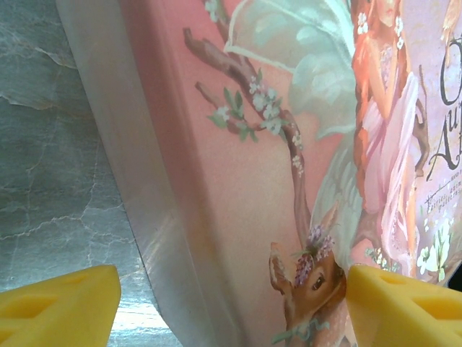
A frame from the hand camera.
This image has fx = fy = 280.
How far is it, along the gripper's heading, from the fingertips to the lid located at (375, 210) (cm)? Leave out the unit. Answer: 1.1
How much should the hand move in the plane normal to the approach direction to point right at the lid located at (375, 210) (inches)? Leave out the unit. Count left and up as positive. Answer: [-1.9, 0.8]
